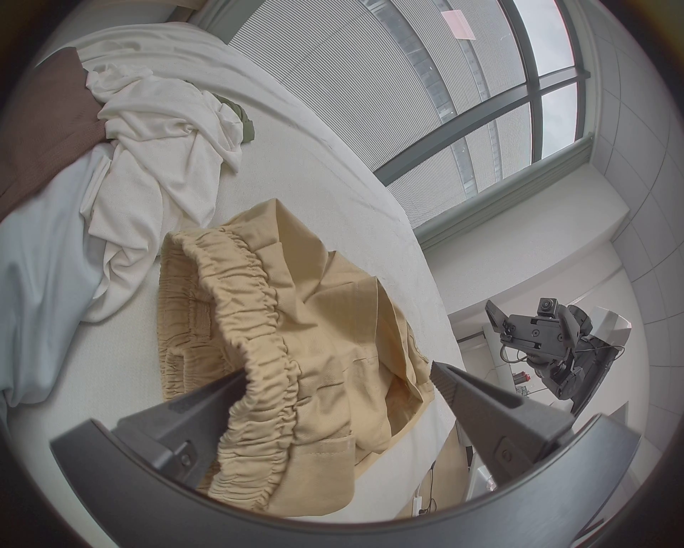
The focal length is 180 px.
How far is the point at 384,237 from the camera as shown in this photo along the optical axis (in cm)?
59.2

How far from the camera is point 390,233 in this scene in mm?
679

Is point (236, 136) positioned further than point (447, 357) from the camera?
No

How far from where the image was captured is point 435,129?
1.07m

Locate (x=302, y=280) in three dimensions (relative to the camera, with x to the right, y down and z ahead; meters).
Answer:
(-0.036, 0.006, 0.166)

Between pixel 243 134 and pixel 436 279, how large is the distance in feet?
6.70

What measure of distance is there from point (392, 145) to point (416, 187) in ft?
1.42

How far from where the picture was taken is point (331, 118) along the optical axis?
94.4 centimetres

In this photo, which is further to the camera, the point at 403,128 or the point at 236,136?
the point at 403,128

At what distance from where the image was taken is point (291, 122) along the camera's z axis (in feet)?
1.41

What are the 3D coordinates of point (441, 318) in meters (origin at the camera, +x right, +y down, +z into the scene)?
(0.491, 0.220, 0.827)

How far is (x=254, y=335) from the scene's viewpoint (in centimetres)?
6.1

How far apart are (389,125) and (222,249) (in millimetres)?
1449

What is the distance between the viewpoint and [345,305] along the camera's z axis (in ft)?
0.56

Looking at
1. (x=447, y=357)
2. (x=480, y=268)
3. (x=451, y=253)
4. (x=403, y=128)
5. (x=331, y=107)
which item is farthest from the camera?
(x=451, y=253)

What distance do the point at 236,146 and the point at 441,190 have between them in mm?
1761

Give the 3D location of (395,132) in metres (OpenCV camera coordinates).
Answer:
(0.383, -1.007, 1.094)

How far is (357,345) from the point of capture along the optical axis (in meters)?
0.16

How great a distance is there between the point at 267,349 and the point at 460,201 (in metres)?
2.10

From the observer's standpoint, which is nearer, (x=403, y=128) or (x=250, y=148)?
(x=250, y=148)

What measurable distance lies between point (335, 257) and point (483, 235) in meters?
2.08

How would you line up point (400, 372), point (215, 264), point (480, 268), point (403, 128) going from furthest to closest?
point (480, 268)
point (403, 128)
point (400, 372)
point (215, 264)

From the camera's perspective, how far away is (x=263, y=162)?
263mm
